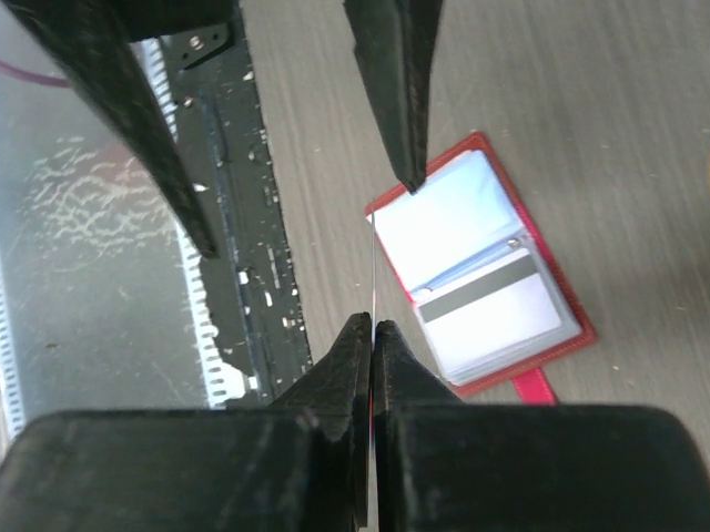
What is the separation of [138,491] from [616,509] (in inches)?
1.22

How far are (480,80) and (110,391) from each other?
49.3 cm

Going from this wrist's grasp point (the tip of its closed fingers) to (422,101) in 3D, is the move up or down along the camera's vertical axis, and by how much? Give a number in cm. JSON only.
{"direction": "up", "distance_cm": 7.2}

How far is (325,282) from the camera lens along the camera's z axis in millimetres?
395

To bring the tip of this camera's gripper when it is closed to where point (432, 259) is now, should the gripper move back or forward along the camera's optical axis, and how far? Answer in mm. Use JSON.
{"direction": "forward", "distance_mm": 188}

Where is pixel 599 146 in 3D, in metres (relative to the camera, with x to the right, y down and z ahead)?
(0.151, -0.074, 0.288)

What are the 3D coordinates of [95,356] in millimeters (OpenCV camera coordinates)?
(-290, 102, 552)

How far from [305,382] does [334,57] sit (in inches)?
13.68

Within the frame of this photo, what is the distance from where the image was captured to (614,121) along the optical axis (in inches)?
11.15

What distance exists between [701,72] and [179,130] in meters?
0.42

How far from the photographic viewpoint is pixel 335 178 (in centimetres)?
38.8

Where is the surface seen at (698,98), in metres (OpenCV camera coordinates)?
(0.196, -0.096, 0.261)

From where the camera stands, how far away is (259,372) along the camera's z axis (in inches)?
16.95

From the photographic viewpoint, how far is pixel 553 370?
305 mm

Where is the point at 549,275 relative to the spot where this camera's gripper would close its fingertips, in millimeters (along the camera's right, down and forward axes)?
(116, -14, 145)

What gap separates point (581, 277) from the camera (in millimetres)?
295

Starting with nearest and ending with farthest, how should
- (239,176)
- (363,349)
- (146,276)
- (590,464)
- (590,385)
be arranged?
(590,464), (363,349), (590,385), (239,176), (146,276)

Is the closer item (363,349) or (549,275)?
(363,349)

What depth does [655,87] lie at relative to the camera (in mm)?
272

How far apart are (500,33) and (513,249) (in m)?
0.15

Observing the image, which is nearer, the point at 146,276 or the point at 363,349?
the point at 363,349

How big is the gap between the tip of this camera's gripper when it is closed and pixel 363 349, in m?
0.03

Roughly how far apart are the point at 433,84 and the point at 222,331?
0.28m

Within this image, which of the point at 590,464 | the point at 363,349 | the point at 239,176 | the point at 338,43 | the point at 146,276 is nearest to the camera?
the point at 590,464

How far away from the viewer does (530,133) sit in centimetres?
30.9

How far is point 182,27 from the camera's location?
0.541 ft

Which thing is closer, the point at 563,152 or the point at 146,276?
the point at 563,152
